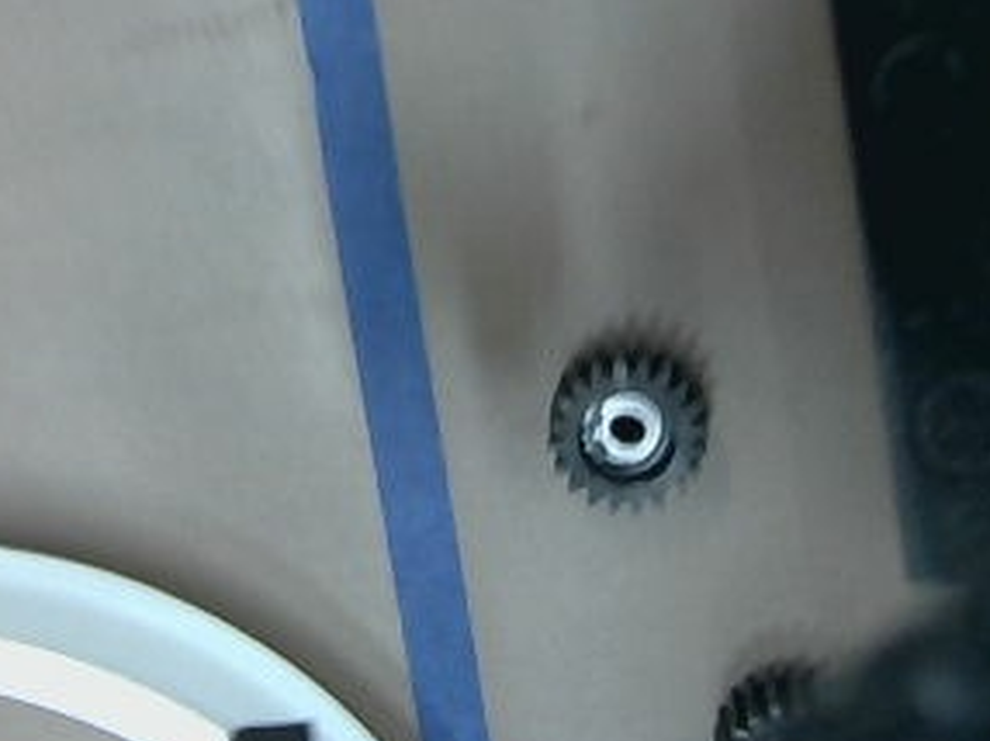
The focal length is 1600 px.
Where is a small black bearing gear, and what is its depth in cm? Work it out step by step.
Location: (631, 410)
Edges: (630, 341), (630, 503)
Size in pixels = 503 - 341 = 162 px
Real size ≈ 2.2 cm
Distance from the camera = focal length · real size / size in pixels = 1600 · 2.2 / 162 = 21.7 cm
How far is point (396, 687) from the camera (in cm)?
23.3
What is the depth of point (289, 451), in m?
0.23
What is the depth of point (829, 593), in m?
0.23
